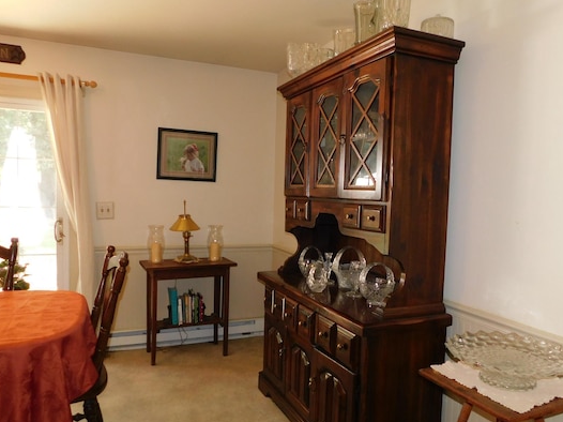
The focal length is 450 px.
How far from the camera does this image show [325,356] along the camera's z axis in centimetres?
214

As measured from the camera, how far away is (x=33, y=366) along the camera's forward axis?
163 cm

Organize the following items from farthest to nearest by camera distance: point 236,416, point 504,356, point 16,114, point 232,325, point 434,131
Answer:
point 232,325 > point 16,114 > point 236,416 > point 434,131 > point 504,356

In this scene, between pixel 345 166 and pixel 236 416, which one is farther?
pixel 236 416

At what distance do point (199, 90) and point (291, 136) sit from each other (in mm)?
1491

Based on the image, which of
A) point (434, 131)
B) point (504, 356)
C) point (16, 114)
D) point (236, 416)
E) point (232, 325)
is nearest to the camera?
point (504, 356)

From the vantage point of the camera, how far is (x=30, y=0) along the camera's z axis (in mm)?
2712

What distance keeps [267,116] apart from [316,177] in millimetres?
1902

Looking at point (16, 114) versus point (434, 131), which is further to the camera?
point (16, 114)

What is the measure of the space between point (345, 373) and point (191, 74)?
2.86 metres

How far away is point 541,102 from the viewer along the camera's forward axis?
167cm

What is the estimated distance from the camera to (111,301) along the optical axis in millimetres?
1979

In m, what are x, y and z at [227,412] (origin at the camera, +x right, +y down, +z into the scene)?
(-0.32, 1.21, 2.70)

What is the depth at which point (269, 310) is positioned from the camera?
2799 millimetres

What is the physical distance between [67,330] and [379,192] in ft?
4.45

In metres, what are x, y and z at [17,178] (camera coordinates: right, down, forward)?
(-1.97, -0.24, 3.46)

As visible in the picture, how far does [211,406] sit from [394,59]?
224 cm

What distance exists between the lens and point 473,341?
65.9 inches

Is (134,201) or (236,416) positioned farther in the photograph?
(134,201)

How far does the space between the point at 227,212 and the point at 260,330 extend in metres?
1.14

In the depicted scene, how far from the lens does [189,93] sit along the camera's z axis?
3875 millimetres

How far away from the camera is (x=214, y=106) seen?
3.96 m

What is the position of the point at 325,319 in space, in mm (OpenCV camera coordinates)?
(212, 516, 2123)
